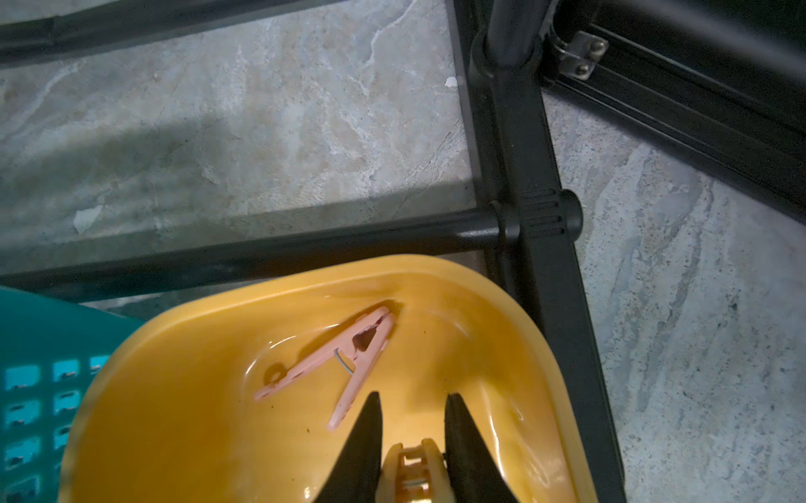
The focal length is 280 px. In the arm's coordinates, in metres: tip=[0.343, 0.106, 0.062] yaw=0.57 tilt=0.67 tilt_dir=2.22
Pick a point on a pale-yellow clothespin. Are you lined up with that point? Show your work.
Pale-yellow clothespin: pixel (412, 472)
Going straight down, the gripper lands at: (418, 378)
Gap right in the image ≈ 0.001 m
Gap up in the image ≈ -0.009 m
Image right, in the arm's axes = (cos(yaw), sin(yaw)) = (cos(0.57), sin(0.57)) = (0.842, 0.540)
Image up, in the arm's axes = (-sin(yaw), cos(yaw)) = (-0.540, 0.842)
Move = gap right × image right + gap up × image up = 0.001 × (0.842, 0.540) + (-0.009) × (-0.540, 0.842) = (0.006, -0.007) m
Target = tip + move = (0.343, 0.106) + (0.006, -0.007) = (0.349, 0.099) m
Distance to move = √(0.006² + (-0.007)²) = 0.009 m
Lined up (within 0.02 m)? 0.009 < 0.02, so yes
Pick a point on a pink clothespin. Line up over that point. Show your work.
Pink clothespin: pixel (305, 369)
Going straight down, the gripper lands at: (418, 378)
Gap right in the image ≈ -0.058 m
Gap up in the image ≈ 0.003 m
Image right, in the arm's axes = (cos(yaw), sin(yaw)) = (cos(0.57), sin(0.57)) = (0.842, 0.540)
Image up, in the arm's axes = (-sin(yaw), cos(yaw)) = (-0.540, 0.842)
Move = gap right × image right + gap up × image up = -0.058 × (0.842, 0.540) + 0.003 × (-0.540, 0.842) = (-0.050, -0.029) m
Target = tip + move = (0.343, 0.106) + (-0.050, -0.029) = (0.293, 0.077) m
Distance to move = √((-0.050)² + (-0.029)²) = 0.058 m
Lined up before moving (within 0.02 m)? 0.058 ≥ 0.02, so no
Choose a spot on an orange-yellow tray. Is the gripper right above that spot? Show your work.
Orange-yellow tray: pixel (175, 413)
Going straight down, the gripper lands at: (418, 378)
Gap right in the image ≈ -0.105 m
Gap up in the image ≈ -0.011 m
Image right, in the arm's axes = (cos(yaw), sin(yaw)) = (cos(0.57), sin(0.57)) = (0.842, 0.540)
Image up, in the arm's axes = (-sin(yaw), cos(yaw)) = (-0.540, 0.842)
Move = gap right × image right + gap up × image up = -0.105 × (0.842, 0.540) + (-0.011) × (-0.540, 0.842) = (-0.082, -0.066) m
Target = tip + move = (0.343, 0.106) + (-0.082, -0.066) = (0.261, 0.040) m
Distance to move = √((-0.082)² + (-0.066)²) = 0.105 m
Lined up (within 0.02 m)? 0.105 ≥ 0.02, so no
